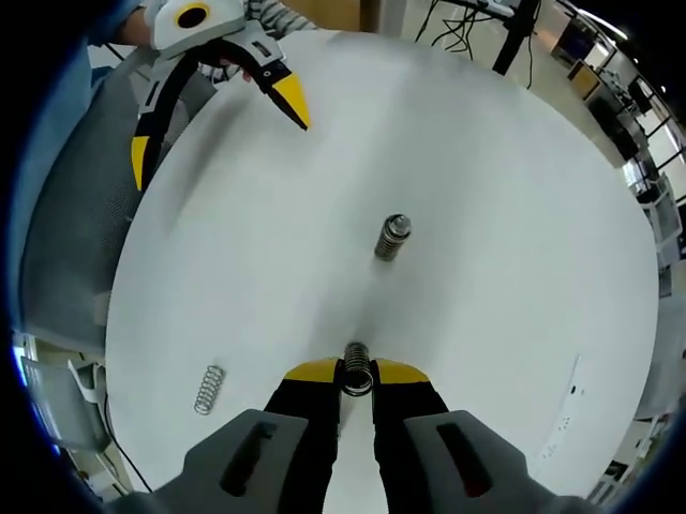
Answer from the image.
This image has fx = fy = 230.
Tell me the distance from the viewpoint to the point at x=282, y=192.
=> 18.3 centimetres.
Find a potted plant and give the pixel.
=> I can't tell, because I don't see any potted plant.
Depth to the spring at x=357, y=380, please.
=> 10.1 centimetres.
